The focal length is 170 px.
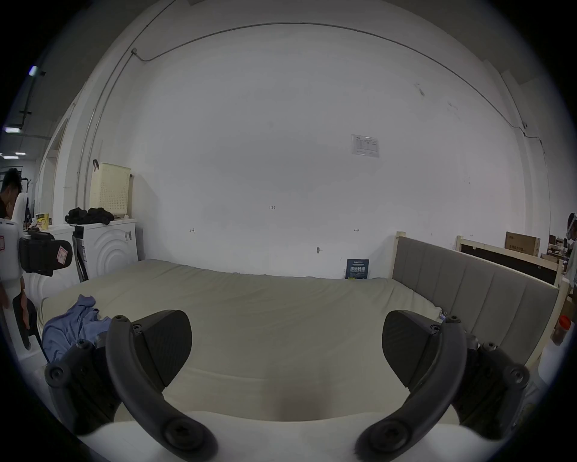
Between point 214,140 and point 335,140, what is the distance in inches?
36.24

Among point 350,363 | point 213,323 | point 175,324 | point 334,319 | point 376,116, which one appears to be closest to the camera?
point 175,324

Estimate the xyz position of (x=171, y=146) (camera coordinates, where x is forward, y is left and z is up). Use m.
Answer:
(1.153, 1.034, 0.745)

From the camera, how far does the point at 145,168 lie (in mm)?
1182

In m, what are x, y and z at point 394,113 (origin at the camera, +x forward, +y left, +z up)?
(1.028, -0.892, 0.990)

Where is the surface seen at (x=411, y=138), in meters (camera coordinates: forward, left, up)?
(1.048, -1.025, 0.775)

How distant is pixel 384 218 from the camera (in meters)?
1.141

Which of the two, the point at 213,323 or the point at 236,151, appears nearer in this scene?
the point at 213,323

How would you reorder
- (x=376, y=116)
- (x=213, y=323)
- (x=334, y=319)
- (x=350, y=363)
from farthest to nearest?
(x=376, y=116) > (x=334, y=319) > (x=213, y=323) > (x=350, y=363)

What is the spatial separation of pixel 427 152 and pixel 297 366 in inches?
67.85

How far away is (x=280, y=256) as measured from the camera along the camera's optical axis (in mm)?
1206

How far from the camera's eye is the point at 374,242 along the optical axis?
3.818 feet

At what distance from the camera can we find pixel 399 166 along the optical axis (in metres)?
1.089

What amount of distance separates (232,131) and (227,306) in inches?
47.13

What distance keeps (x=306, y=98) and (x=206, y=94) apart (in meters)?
0.901

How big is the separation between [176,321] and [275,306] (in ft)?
2.357

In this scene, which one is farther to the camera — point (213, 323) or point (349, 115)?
point (349, 115)

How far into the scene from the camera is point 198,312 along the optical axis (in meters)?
0.600

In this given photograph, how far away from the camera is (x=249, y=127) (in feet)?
3.651

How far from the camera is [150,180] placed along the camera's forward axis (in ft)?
3.908

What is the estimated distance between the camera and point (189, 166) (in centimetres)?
116.6

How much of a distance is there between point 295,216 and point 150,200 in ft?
4.350

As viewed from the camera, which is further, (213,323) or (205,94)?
(205,94)
